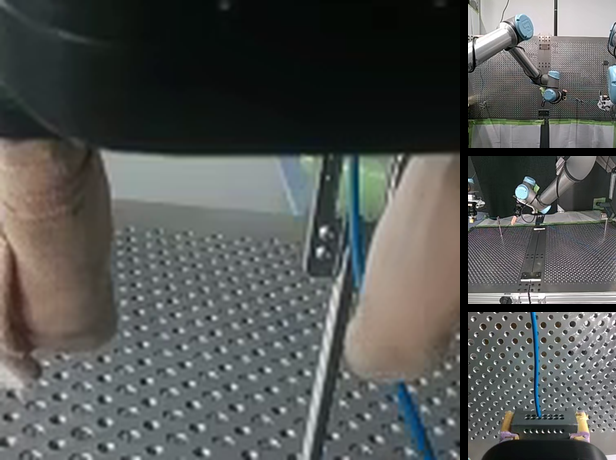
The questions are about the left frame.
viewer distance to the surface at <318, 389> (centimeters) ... 34.3
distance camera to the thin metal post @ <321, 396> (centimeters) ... 34.3
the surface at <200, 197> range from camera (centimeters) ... 80.6
